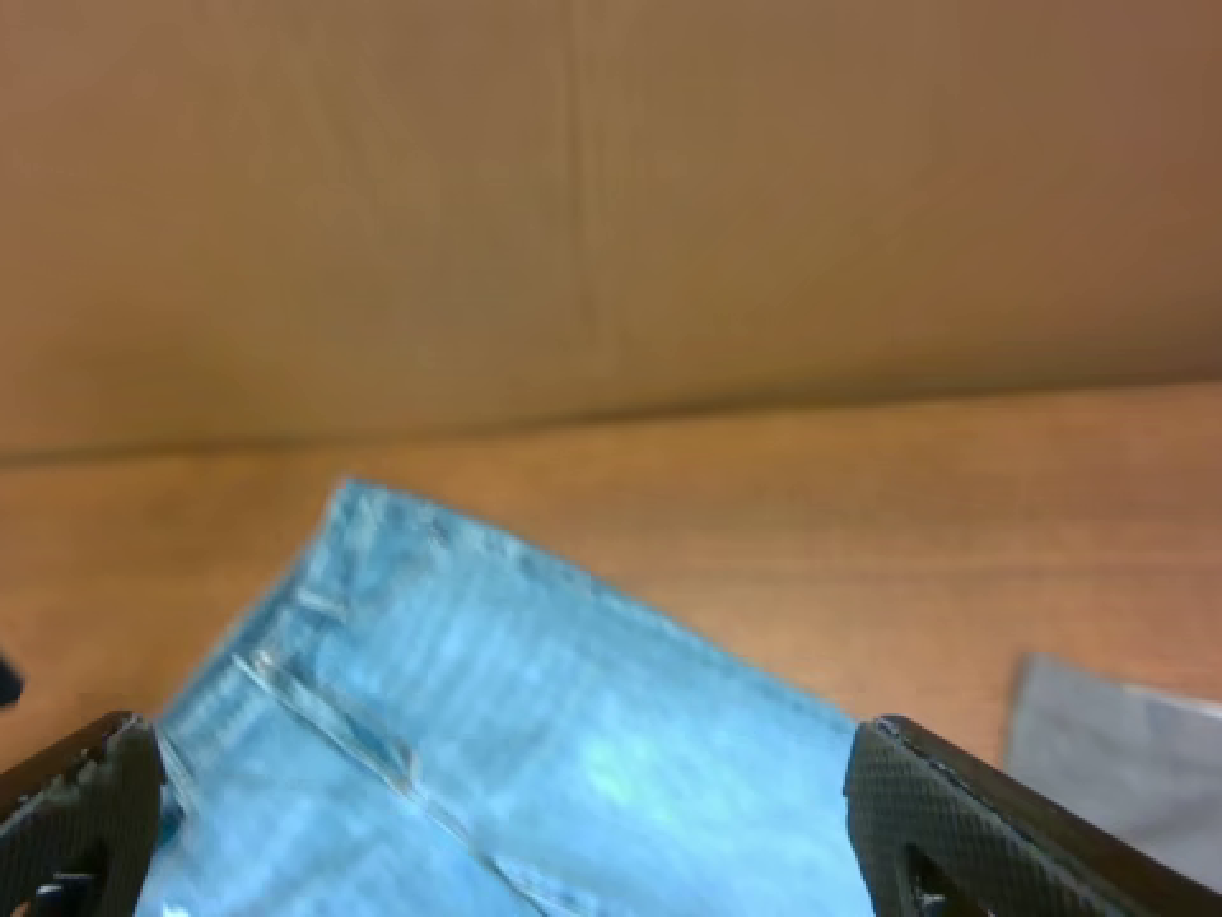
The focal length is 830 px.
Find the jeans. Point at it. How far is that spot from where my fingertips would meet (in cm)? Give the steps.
Where the fingertips would meet: pixel (499, 758), depth ≈ 9.5 cm
Jeans: pixel (467, 742), depth ≈ 61.7 cm
Forward = object depth − fingertip depth = 61.7 − 9.5 = 52.2 cm
Right of the fingertips ≈ -2.6 cm
Down from the fingertips ≈ 18.0 cm
Total distance = √(forward² + right² + down²) = √(52.2² + (-2.6)² + 18.0²) = 55.3 cm
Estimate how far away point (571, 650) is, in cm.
64.5
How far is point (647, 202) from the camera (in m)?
0.555
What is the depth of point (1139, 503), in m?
0.624
